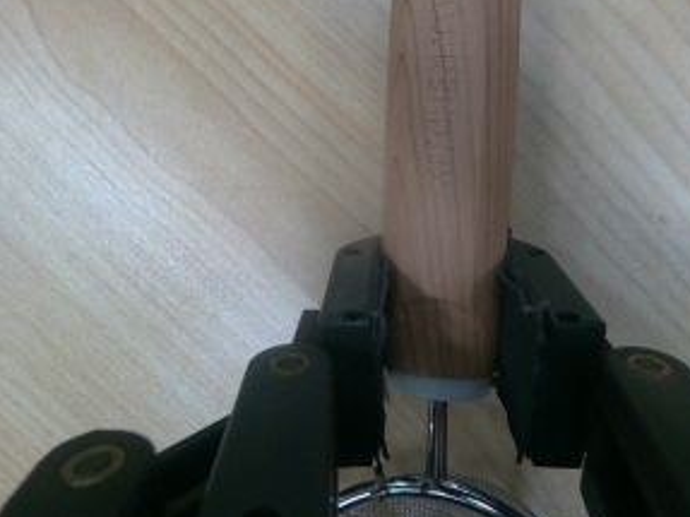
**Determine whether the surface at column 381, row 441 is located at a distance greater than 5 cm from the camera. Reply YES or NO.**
YES

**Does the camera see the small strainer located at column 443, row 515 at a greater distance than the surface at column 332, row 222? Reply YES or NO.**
NO

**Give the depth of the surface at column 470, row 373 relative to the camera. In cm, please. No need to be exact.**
about 9 cm

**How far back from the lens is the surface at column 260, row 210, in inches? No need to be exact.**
about 5 in

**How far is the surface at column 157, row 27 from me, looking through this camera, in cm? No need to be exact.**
about 13 cm

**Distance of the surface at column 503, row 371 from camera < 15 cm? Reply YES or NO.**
YES

